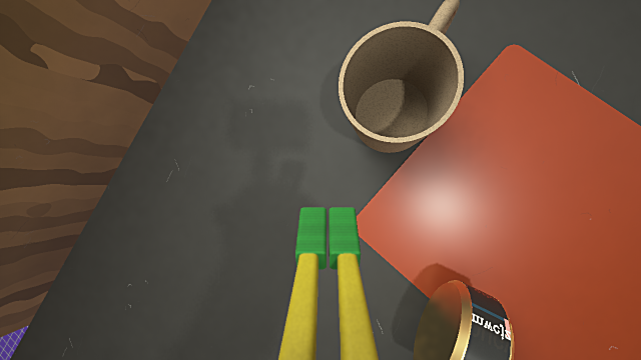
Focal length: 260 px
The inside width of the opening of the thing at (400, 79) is 2.8 inches.
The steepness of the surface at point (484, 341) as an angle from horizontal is 32°.
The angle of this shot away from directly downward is 12°.
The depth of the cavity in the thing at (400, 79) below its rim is 3.4 inches.
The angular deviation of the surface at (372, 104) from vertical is 90°.
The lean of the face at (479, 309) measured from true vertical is 31°.
